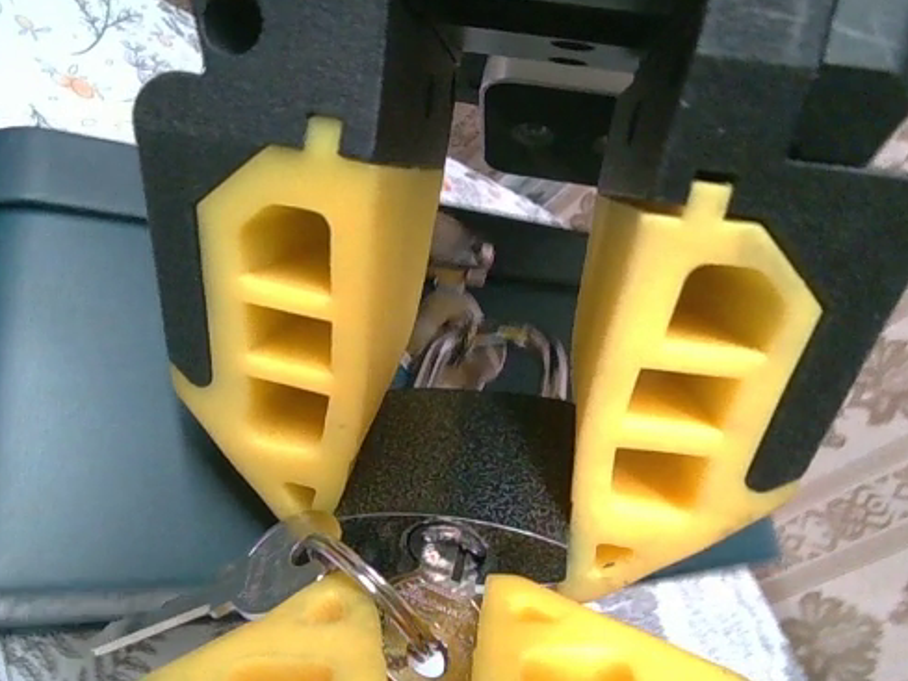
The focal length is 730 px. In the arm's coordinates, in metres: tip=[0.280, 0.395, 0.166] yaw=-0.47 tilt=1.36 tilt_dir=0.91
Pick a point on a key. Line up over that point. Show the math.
Key: pixel (429, 646)
Going straight down, the gripper lands at: (428, 615)
Error right in the image: about -0.002 m
Error up in the image: about -0.005 m
Image right, in the arm's axes = (cos(yaw), sin(yaw)) = (cos(-0.47), sin(-0.47)) = (0.892, -0.453)
Image up, in the arm's axes = (-sin(yaw), cos(yaw)) = (0.453, 0.892)
Move = error right * image right + error up * image up = -0.002 * (0.892, -0.453) + (-0.005) * (0.453, 0.892) = (-0.004, -0.004) m
Goal = tip + move = (0.280, 0.395) + (-0.004, -0.004) = (0.276, 0.391) m
Distance to move = sqrt((-0.004)^2 + (-0.004)^2) = 0.006 m
Lined up before the move (within 0.02 m)? 0.006 < 0.02, so yes
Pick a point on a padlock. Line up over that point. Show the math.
Padlock: pixel (461, 451)
Going straight down, the gripper lands at: (428, 615)
Error right in the image: about -0.004 m
Error up in the image: about 0.017 m
Image right, in the arm's axes = (cos(yaw), sin(yaw)) = (cos(-0.47), sin(-0.47)) = (0.892, -0.453)
Image up, in the arm's axes = (-sin(yaw), cos(yaw)) = (0.453, 0.892)
Move = error right * image right + error up * image up = -0.004 * (0.892, -0.453) + 0.017 * (0.453, 0.892) = (0.004, 0.017) m
Goal = tip + move = (0.280, 0.395) + (0.004, 0.017) = (0.284, 0.412) m
Distance to move = sqrt(0.004^2 + 0.017^2) = 0.017 m
Lined up before the move (within 0.02 m)? 0.017 < 0.02, so yes
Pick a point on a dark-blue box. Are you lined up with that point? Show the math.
Dark-blue box: pixel (60, 377)
Going straight down, the gripper lands at: (428, 615)
Error right in the image: about -0.049 m
Error up in the image: about 0.033 m
Image right, in the arm's axes = (cos(yaw), sin(yaw)) = (cos(-0.47), sin(-0.47)) = (0.892, -0.453)
Image up, in the arm's axes = (-sin(yaw), cos(yaw)) = (0.453, 0.892)
Move = error right * image right + error up * image up = -0.049 * (0.892, -0.453) + 0.033 * (0.453, 0.892) = (-0.029, 0.052) m
Goal = tip + move = (0.280, 0.395) + (-0.029, 0.052) = (0.251, 0.447) m
Distance to move = sqrt((-0.029)^2 + 0.052^2) = 0.060 m
Lined up (within 0.02 m)? 0.060 >= 0.02, so no
